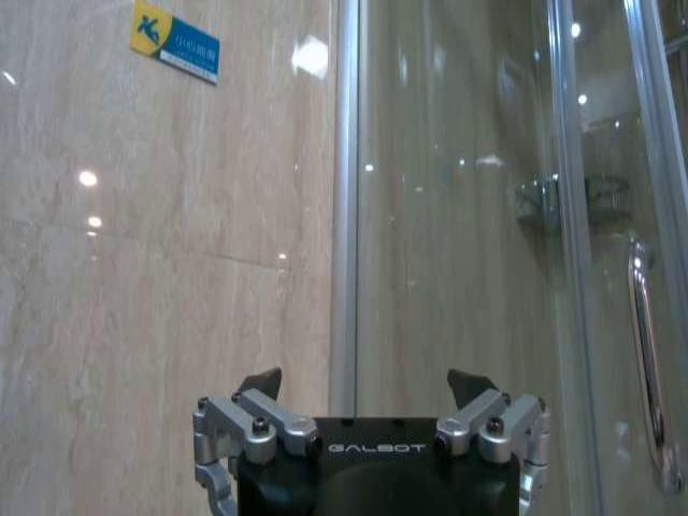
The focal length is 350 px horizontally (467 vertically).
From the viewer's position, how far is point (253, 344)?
21.42 inches

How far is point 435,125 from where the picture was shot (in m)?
0.559

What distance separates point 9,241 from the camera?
0.396 m

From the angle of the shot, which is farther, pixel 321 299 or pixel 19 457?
pixel 321 299

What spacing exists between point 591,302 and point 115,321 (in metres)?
0.542

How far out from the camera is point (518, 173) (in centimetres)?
43.5

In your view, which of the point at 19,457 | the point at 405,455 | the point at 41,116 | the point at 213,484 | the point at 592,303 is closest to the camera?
the point at 405,455

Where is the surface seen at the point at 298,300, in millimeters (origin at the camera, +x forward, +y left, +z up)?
(602, 85, -49)

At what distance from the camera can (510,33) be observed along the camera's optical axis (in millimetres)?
464

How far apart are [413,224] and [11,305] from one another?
20.56 inches

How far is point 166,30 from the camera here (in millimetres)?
530

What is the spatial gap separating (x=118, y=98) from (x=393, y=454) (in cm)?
54.0

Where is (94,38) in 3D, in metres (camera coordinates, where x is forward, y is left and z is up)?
(0.472, 0.345, 0.228)

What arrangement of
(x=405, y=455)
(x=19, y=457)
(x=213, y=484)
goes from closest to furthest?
(x=405, y=455) < (x=213, y=484) < (x=19, y=457)

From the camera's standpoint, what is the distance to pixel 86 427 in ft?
1.356

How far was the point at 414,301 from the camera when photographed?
0.545 meters

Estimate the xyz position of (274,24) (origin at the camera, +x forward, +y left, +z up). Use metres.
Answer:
(0.650, 0.137, 0.332)

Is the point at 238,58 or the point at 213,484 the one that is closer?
the point at 213,484

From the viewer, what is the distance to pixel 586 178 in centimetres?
35.0

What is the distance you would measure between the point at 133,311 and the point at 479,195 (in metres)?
0.492

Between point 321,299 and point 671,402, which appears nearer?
point 671,402

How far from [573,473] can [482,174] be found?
306mm

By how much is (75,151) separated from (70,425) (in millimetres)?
254
